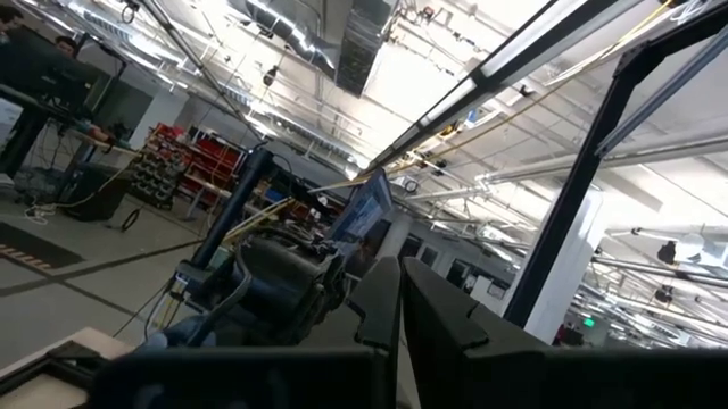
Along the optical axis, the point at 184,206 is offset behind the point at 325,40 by 2.18 metres.
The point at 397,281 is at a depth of 0.09 metres.
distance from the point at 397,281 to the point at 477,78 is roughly 2.05 metres
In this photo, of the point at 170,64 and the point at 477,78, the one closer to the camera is the point at 477,78.
